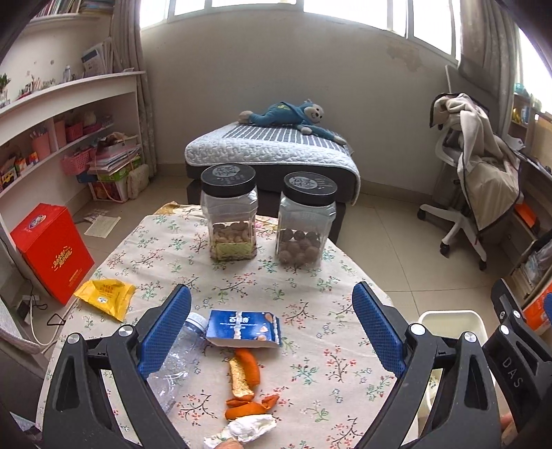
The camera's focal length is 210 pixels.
Q: Figure out whether the floral table at pixel (311, 276) or the stuffed monkey at pixel (286, 116) is nearer the camera.
A: floral table
Q: What distance separates the yellow wrapper at pixel (105, 297) from the camera in cm?
A: 29.2
Q: Depth of the blue carton at pixel (243, 328) from the viewer in cm?
A: 27.2
Q: From where the camera is, is the point at (366, 102) the more distant one compared to the point at (166, 345)? True or false?
A: true
Q: Give me the direct distance from the yellow wrapper at pixel (105, 297) to the point at (166, 345). Give it in cm.
A: 34.6
Q: What distance separates the stuffed monkey at pixel (286, 116) from the blue carton at pixel (243, 328) in cm?
A: 81.7
Q: how far between the point at (366, 102) and the floral table at pixel (311, 276)
Give it in cm.
A: 105.2
Q: Could you check if the point at (306, 111) is closer to the camera than 60cm? True or false?
A: false
